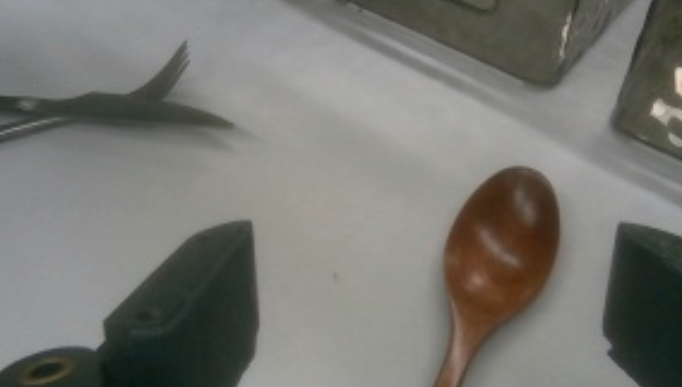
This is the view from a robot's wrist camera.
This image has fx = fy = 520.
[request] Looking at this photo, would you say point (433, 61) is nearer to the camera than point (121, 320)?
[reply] no
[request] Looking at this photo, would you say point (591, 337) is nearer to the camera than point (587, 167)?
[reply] yes
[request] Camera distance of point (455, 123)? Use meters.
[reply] 0.252 meters
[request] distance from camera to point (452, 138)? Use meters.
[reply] 0.248 meters
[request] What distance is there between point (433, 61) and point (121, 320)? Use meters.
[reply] 0.243 meters
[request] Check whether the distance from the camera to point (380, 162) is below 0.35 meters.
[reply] yes
